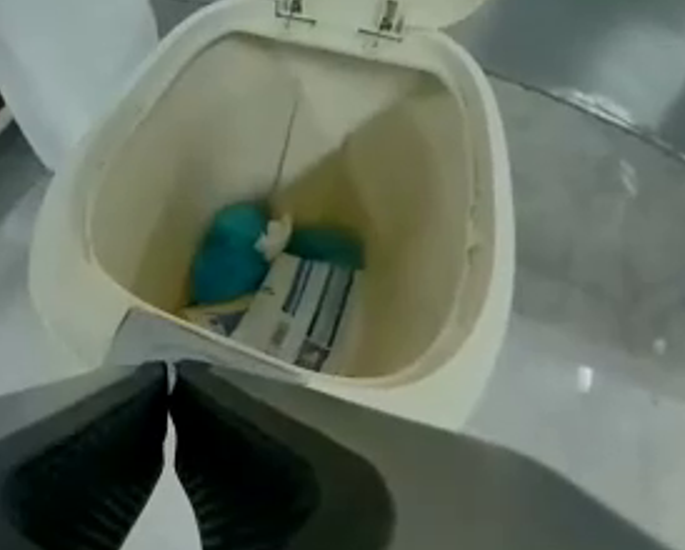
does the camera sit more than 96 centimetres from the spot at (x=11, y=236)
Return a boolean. false
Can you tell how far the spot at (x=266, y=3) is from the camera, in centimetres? ~22.0 centimetres
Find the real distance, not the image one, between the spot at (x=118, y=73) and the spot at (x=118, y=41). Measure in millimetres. ~48 millimetres
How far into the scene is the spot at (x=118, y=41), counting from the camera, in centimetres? ~36.3 centimetres
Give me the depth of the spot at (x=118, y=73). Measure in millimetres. ~395 millimetres
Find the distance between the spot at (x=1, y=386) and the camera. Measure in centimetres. ~39.4 centimetres
